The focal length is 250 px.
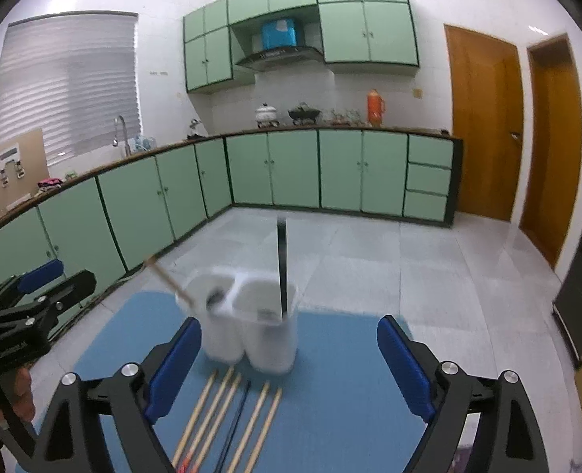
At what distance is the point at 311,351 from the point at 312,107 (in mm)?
2433

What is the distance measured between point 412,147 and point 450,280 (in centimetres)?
102.7

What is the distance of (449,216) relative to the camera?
5.617 ft

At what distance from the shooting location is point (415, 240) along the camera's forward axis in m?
1.629

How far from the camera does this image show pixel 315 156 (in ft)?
6.428

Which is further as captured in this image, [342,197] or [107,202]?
[342,197]

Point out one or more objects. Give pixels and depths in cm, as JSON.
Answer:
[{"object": "grey floor tiles", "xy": [388, 267], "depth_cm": 135.9}, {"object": "pale chopsticks", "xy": [218, 418], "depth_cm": 22.6}, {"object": "white two-cup holder", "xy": [251, 330], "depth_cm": 24.6}, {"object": "blue mat", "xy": [340, 385], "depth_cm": 26.9}]

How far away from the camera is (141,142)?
177.7 cm

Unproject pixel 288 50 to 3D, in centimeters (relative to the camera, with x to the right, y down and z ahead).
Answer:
(-1.6, -161.0, 165.0)

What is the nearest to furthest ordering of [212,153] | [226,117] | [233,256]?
1. [233,256]
2. [212,153]
3. [226,117]

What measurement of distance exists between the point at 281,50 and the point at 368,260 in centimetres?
186.9

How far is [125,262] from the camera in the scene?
4.384 ft

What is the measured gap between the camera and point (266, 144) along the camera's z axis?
2067 mm

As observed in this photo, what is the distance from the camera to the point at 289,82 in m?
2.196

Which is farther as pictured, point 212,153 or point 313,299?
point 212,153

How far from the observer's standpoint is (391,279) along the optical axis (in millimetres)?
1258

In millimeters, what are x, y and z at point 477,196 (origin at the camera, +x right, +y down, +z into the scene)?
(1934, -452, 1966)

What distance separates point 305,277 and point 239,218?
3.575 feet
